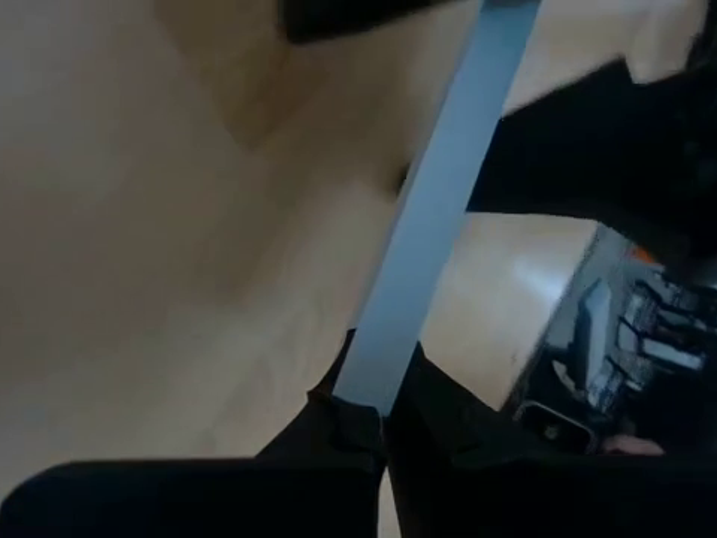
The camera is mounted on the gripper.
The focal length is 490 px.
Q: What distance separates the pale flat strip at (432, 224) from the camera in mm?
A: I'd say 80 mm.
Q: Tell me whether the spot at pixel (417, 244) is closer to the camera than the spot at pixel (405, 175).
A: Yes.
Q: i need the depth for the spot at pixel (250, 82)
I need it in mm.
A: Depth: 101 mm.
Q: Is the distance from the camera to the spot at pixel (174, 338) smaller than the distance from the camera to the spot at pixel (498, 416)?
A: No.
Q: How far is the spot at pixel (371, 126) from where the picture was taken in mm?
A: Its depth is about 135 mm.
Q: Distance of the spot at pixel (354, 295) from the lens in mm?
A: It's roughly 150 mm from the lens.
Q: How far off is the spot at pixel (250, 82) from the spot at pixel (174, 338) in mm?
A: 57 mm
